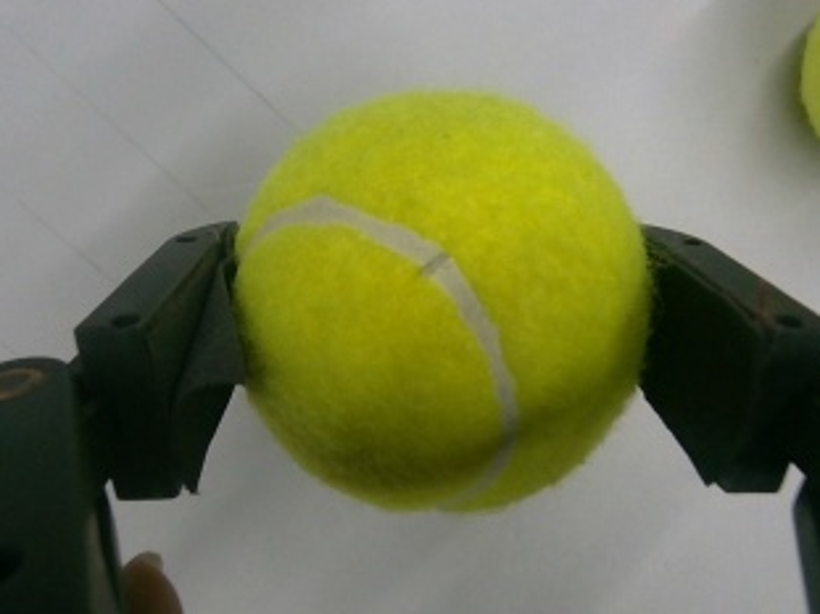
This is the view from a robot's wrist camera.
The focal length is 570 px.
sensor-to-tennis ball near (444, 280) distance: 6.0 centimetres
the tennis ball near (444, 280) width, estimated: 5.3 centimetres
